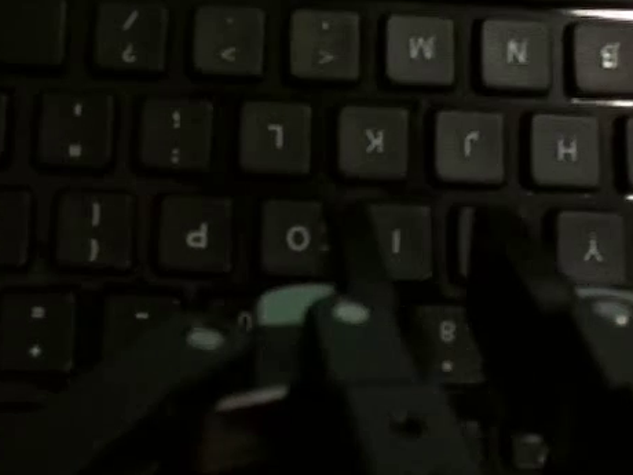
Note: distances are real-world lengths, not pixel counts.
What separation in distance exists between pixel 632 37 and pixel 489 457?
0.285ft

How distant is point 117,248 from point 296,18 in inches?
2.21

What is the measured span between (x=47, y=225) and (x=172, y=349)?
0.239 feet

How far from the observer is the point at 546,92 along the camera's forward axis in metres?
0.201

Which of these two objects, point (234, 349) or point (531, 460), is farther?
point (531, 460)

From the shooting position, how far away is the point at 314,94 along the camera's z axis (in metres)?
0.196

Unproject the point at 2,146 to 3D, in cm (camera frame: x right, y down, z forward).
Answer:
(-5.9, -1.7, 18.3)

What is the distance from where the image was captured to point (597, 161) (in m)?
0.201

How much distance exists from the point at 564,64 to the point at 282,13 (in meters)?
0.057

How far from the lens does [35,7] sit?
187 millimetres

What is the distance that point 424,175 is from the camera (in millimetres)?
197

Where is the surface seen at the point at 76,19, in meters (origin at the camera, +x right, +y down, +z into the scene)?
(-0.047, -0.042, 0.190)

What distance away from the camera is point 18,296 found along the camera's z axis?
181mm

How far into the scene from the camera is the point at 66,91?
0.186 metres

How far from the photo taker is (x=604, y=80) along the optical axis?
20.3cm

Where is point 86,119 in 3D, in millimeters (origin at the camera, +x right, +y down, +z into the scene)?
(-44, -22, 186)

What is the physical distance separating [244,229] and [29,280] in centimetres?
4.1

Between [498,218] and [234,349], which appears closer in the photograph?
[234,349]

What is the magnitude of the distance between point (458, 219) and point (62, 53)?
82 millimetres

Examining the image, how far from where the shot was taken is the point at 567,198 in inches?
7.91
